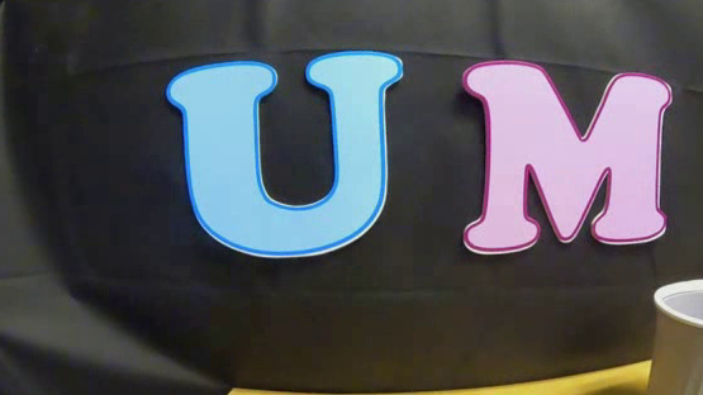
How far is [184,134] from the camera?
547mm

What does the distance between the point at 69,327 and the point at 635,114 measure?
103.6 cm

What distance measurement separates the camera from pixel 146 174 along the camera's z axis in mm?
555

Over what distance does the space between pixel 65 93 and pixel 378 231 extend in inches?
23.96

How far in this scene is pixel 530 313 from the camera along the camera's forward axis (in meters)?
0.567

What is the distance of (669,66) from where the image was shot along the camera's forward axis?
0.498m

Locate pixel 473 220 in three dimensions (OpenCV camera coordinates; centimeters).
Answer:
(16.8, 3.6, 54.2)

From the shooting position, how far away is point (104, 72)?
1.829 feet

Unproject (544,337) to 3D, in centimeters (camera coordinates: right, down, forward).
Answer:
(31.6, 26.2, 57.9)

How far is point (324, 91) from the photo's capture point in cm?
53.7

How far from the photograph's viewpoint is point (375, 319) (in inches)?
22.80

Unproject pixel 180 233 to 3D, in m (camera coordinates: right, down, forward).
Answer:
(-0.254, 0.057, 0.559)

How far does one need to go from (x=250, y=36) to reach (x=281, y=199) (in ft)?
0.913

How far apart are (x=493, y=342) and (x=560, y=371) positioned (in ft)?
0.570

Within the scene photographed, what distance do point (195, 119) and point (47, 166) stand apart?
0.321 metres

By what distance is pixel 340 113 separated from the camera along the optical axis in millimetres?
534

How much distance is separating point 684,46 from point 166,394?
118.2cm

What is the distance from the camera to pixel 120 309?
577mm
